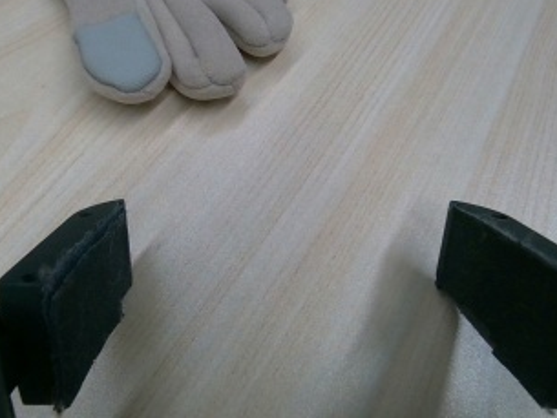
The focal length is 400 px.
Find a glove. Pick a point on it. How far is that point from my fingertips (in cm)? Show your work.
Where the fingertips would meet: at (286, 221), depth ≈ 11.2 cm
Glove: at (159, 30), depth ≈ 12.6 cm
Ahead = object depth - fingertip depth = 12.6 - 11.2 = 1.4 cm
Right of the fingertips ≈ -3.9 cm
Down from the fingertips ≈ -6.0 cm
Distance = sqrt(ahead^2 + right^2 + down^2) = sqrt(1.4^2 + (-3.9)^2 + (-6.0)^2) = 7.3 cm
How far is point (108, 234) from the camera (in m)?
0.078
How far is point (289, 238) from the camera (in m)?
0.108
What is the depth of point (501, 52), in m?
0.144
